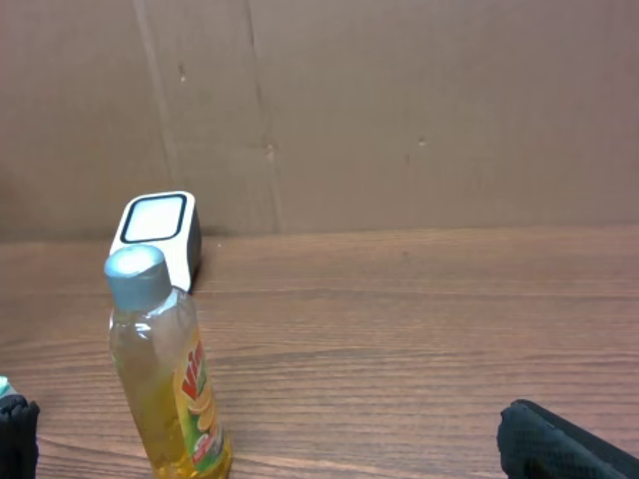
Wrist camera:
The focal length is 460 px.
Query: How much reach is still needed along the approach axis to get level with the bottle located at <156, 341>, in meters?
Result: 0.128
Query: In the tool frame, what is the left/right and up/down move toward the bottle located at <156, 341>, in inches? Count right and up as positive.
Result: [-2.6, -2.8]
